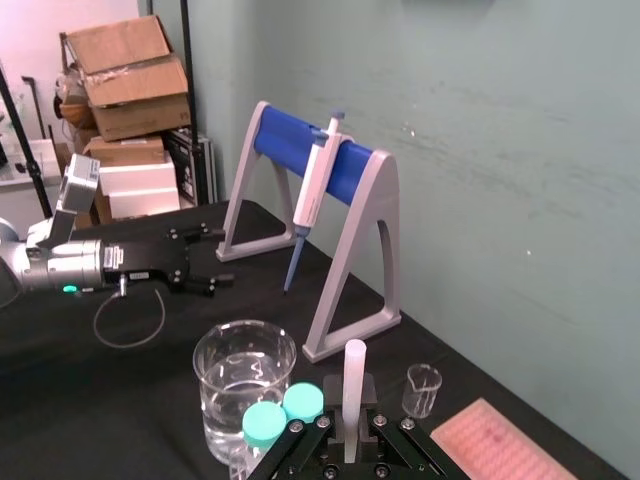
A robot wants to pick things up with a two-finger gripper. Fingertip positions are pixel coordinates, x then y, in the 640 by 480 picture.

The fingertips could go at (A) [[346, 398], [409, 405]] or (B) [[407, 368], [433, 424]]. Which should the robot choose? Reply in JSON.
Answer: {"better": "B", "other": "finger_hits_object"}

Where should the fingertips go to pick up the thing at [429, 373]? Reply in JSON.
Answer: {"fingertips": [[395, 385], [444, 404]]}

